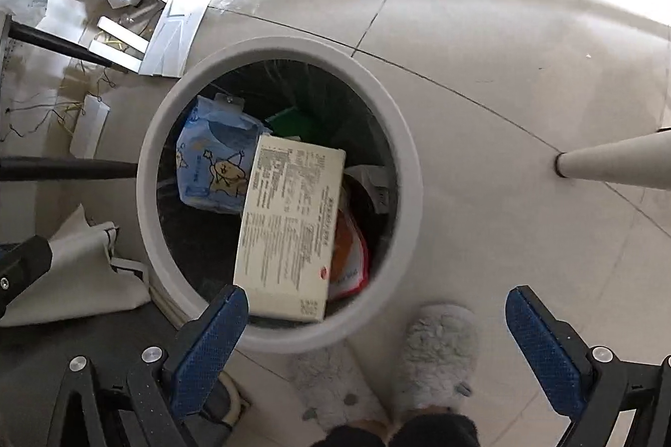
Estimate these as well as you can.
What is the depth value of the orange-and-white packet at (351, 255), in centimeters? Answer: 23.4 centimeters.
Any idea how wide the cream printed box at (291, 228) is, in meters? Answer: 0.068 meters.
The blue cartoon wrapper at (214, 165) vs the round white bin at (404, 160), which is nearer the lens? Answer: The round white bin.
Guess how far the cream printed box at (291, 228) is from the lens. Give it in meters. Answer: 0.212 meters.
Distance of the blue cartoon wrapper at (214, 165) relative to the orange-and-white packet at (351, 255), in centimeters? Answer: 13.4 centimeters.
